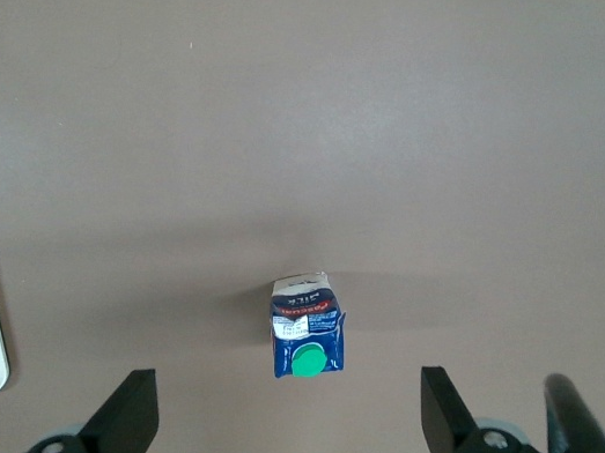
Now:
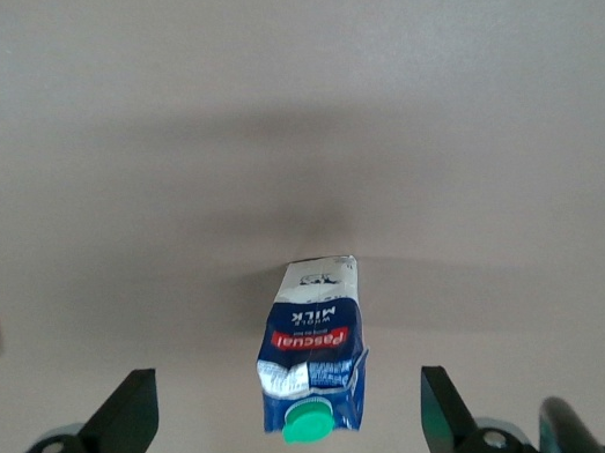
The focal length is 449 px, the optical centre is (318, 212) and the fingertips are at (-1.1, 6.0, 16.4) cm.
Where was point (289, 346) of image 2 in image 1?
[290, 313]
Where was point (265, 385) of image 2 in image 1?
[278, 332]
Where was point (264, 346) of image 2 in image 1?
[273, 312]
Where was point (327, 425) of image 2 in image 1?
[321, 360]
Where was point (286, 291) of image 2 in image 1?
[279, 290]
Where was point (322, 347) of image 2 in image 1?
[314, 311]
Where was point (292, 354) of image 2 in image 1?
[293, 316]
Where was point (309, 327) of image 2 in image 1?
[302, 304]
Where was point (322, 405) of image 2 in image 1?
[317, 347]
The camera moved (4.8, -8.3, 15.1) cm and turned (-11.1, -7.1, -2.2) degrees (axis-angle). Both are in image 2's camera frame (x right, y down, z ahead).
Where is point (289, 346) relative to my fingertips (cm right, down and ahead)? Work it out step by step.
Match in image 1: (290, 313)
Lens distortion: small
With the camera's turn undone = (290, 313) rotated by (11.1, 7.1, 2.2) degrees = (344, 224)
Parallax in y = 224 - 346 = -122 px
Pixels from centre = 224 - 212 = 12 px
Depth = (focal length × move down - pixels from centre × move ahead) / parallax = (449 × (-8.3) - 12 × 15.1) / (-122) = (-3726.7 - 181.2) / (-122) = -3907.9 / (-122) = 32.0 cm
Right of the camera = (x - centre x) × depth / focal length = (289 - 318) × 32.0 / 449 = -2.1 cm
Down from the camera = (y - centre y) × depth / focal length = (346 - 212) × 32.0 / 449 = 9.6 cm
From the fingertips = (right, down, depth) - fingertips = (-2.1, 9.6, 32.0) - (-1.1, 6.0, 16.4) = (-1.0, 3.6, 15.6) cm
Between the fingers? no
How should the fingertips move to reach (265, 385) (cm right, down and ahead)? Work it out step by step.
Match in image 1: (278, 332)
Lens distortion: small
With the camera's turn undone = (278, 332) rotated by (11.1, 7.1, 2.2) degrees = (332, 241)
Parallax in y = 241 - 385 = -144 px
Pixels from centre = 241 - 212 = 29 px
Depth = (focal length × move down - pixels from centre × move ahead) / parallax = (449 × (-8.3) - 29 × 15.1) / (-144) = (-3726.7 - 437.9) / (-144) = -4164.6 / (-144) = 28.9 cm
Right of the camera = (x - centre x) × depth / focal length = (265 - 318) × 28.9 / 449 = -3.4 cm
Down from the camera = (y - centre y) × depth / focal length = (385 - 212) × 28.9 / 449 = 11.1 cm
From the fingertips = (right, down, depth) - fingertips = (-3.4, 11.1, 28.9) - (-1.1, 6.0, 16.4) = (-2.3, 5.1, 12.5) cm
Between the fingers? no
